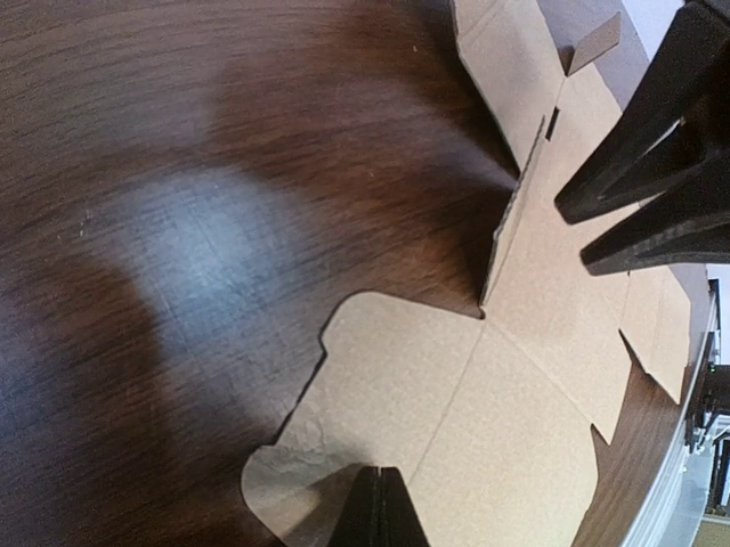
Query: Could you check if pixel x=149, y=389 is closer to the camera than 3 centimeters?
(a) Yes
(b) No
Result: b
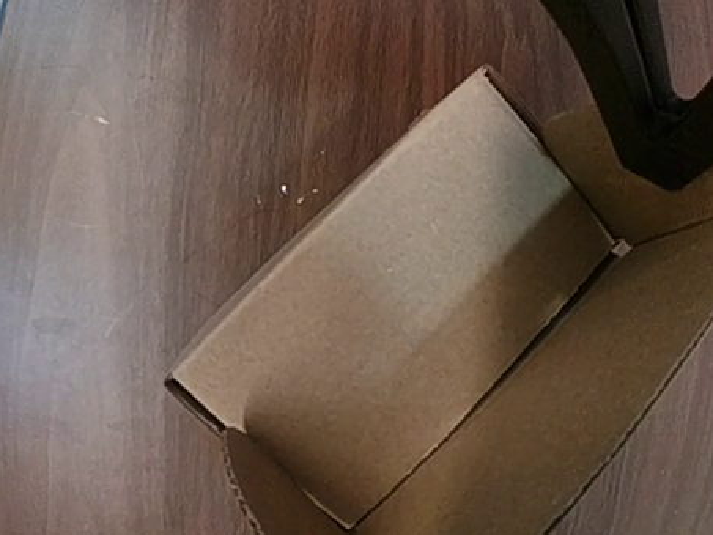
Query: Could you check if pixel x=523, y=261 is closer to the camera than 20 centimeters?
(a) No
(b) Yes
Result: b
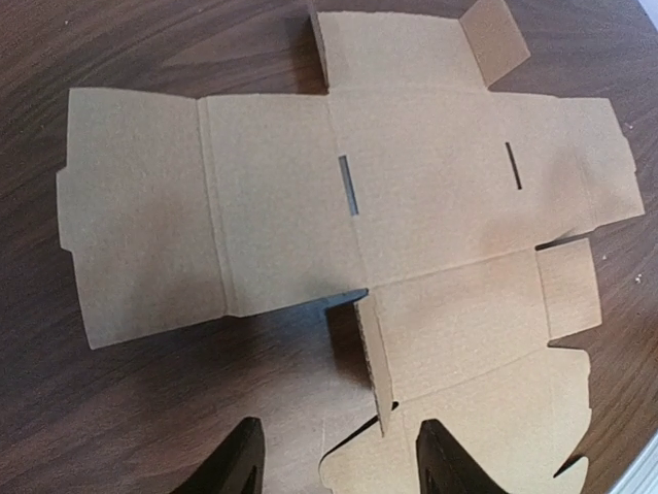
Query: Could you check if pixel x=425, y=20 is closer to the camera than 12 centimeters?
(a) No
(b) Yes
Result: a
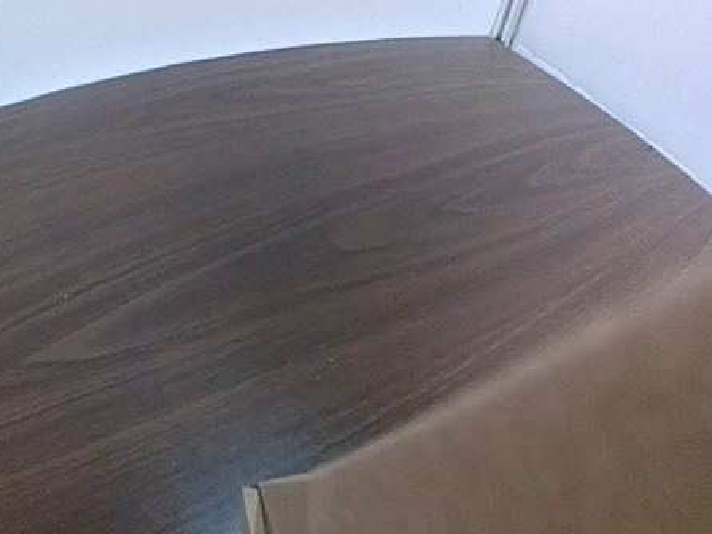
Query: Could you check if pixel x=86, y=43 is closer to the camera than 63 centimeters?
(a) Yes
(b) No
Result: a
